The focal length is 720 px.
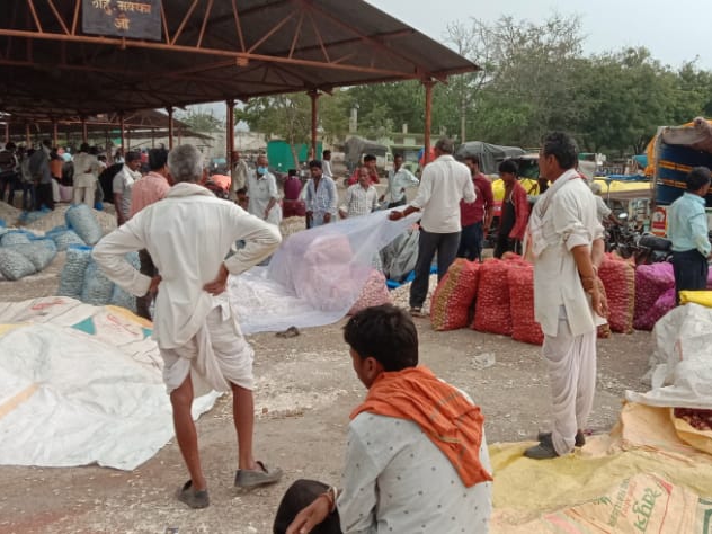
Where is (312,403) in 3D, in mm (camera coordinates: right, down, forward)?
(-277, 891, 4740)

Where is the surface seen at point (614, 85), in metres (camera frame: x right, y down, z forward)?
(10.69, -7.53, 29.07)

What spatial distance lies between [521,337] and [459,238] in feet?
4.54

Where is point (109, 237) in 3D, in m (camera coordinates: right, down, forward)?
(-1.08, -0.13, 3.28)

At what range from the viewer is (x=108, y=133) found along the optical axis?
35.0 meters

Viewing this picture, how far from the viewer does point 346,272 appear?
6.89 m

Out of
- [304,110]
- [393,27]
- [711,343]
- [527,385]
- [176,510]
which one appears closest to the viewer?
[176,510]

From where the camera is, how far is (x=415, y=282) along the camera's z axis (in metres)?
7.05

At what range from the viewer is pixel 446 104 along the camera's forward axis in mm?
30888

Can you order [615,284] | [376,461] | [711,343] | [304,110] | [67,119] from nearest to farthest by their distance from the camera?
1. [376,461]
2. [711,343]
3. [615,284]
4. [67,119]
5. [304,110]

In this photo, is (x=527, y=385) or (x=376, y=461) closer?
(x=376, y=461)

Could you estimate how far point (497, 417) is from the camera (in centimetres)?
438

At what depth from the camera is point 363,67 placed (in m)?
12.1

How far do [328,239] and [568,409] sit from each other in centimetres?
379

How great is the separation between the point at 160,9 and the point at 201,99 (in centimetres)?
895

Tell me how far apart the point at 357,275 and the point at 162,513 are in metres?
3.83

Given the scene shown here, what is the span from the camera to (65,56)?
534 inches

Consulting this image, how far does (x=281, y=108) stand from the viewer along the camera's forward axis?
35.3 metres

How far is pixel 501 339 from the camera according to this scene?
6.11 m

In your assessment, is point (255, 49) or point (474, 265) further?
point (255, 49)

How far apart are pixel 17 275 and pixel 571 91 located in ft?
83.7

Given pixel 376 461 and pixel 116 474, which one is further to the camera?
pixel 116 474

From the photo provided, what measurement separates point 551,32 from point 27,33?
26778mm
